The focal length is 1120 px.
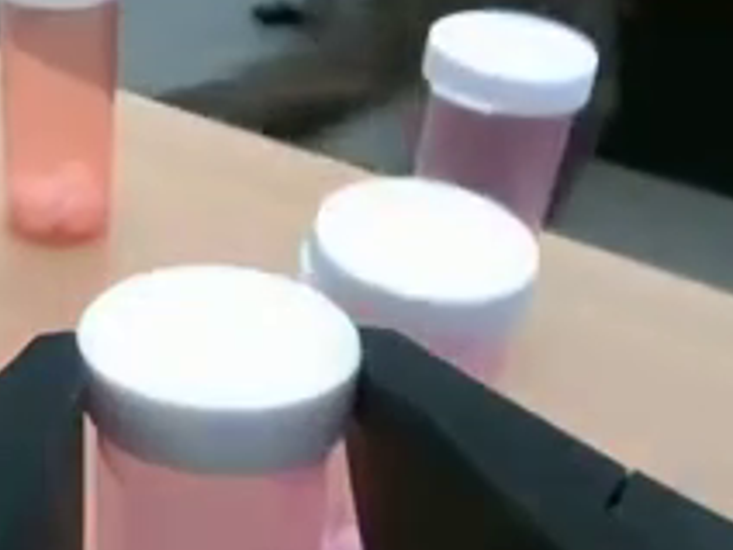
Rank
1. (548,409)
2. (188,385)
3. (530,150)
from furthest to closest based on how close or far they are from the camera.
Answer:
(548,409) > (530,150) > (188,385)

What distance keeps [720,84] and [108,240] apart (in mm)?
2233

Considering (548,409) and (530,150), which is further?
(548,409)

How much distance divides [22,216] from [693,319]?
5.37 inches

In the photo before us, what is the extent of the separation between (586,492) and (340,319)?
0.037 meters

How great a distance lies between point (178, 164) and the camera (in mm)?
262

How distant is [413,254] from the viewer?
0.447 ft

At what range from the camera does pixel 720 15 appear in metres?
2.246

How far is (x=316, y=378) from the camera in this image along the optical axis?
0.101m

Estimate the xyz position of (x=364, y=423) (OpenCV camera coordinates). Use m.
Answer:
(-0.001, 0.013, 0.100)

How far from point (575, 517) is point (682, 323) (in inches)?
6.87

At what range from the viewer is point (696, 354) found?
0.233 m

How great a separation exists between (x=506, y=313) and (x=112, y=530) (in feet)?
0.175

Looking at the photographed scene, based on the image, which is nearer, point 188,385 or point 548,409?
point 188,385

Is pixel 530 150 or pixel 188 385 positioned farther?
pixel 530 150

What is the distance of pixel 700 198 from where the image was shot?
2395 mm

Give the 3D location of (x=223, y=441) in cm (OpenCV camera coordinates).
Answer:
(-1.3, 1.4, 9.8)

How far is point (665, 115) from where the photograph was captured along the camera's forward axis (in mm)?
2388

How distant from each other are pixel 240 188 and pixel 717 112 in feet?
7.299

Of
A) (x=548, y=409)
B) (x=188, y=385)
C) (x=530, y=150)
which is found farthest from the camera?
(x=548, y=409)

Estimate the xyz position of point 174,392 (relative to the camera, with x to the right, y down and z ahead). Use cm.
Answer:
(-1.7, 1.0, 9.8)

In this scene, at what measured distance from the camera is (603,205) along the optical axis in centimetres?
231.9

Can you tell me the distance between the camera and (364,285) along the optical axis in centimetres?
13.2
